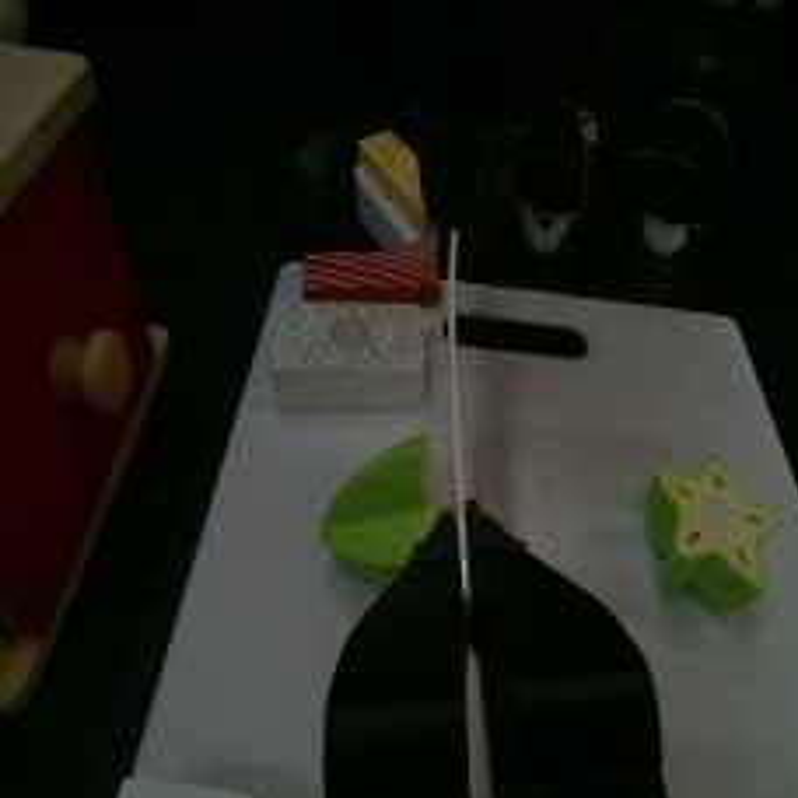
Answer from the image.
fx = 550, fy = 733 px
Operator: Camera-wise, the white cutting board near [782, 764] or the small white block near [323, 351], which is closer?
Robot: The white cutting board
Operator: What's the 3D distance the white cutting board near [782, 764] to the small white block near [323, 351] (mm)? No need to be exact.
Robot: 243 mm
